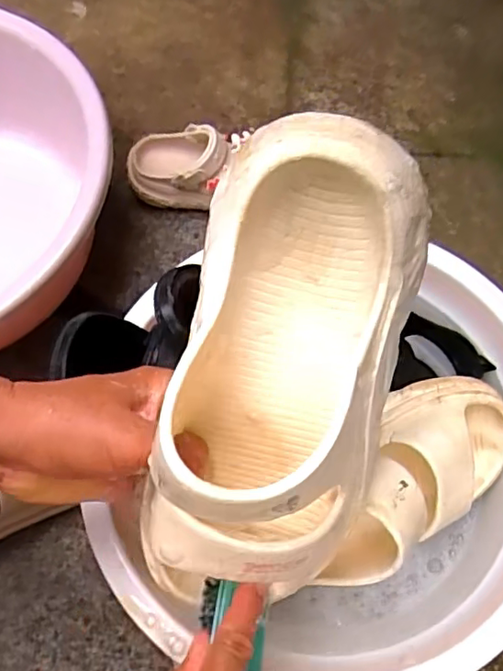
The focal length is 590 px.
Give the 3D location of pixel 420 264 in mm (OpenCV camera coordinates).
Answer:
(78, -32, 269)

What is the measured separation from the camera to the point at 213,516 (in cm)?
26.9

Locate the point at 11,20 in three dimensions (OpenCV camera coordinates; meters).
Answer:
(-0.224, -0.294, 0.582)

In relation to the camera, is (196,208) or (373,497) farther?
(196,208)

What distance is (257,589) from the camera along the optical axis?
0.334m

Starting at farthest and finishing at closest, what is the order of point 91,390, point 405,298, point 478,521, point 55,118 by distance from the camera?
1. point 55,118
2. point 478,521
3. point 91,390
4. point 405,298

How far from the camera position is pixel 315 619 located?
1.487ft

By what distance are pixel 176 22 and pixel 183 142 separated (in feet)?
0.714

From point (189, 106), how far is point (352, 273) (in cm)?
48.8

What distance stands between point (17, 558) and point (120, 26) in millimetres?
646

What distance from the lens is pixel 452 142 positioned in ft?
2.166

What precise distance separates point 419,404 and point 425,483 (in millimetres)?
60

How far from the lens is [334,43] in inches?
29.37

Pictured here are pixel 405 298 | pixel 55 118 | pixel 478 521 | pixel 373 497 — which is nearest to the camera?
pixel 405 298

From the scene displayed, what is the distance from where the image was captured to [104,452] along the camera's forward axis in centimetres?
29.0

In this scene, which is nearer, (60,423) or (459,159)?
(60,423)

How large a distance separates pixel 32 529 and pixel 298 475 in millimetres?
366

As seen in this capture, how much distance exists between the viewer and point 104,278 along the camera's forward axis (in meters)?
0.625

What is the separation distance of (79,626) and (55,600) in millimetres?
30

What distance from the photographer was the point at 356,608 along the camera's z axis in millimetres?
455

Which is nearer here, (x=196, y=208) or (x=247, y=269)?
(x=247, y=269)

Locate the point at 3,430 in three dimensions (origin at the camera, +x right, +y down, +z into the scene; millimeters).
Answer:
(-117, 46, 285)

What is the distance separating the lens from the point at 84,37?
2.572ft
